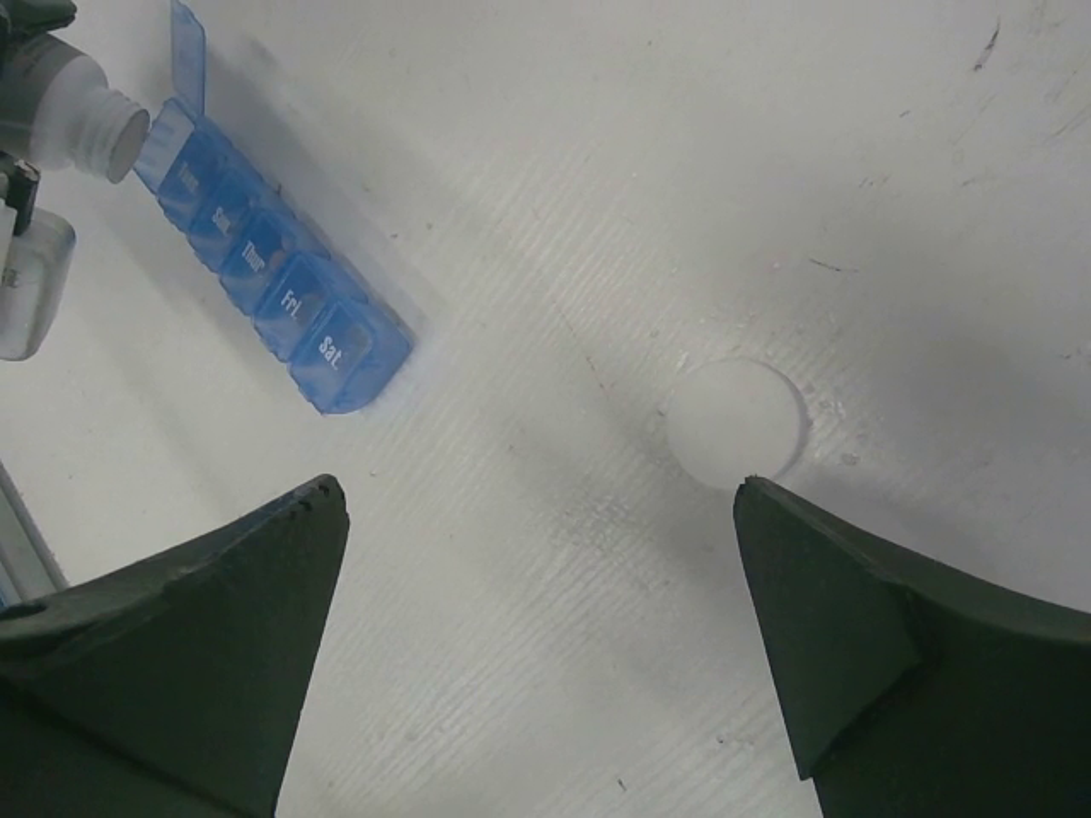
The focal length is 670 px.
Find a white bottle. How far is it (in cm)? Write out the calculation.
Location: (62, 115)
Edge pixels: (46, 167), (93, 60)
Size in pixels = sqrt((93 - 46)^2 + (167 - 60)^2) = 117 px
True size ≈ 4.6 cm
Depth = focal length * true size / size in pixels = 670 * 4.6 / 117 = 26.3 cm
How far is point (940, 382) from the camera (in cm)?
17.8
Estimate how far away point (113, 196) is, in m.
0.338
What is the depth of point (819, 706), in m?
0.106
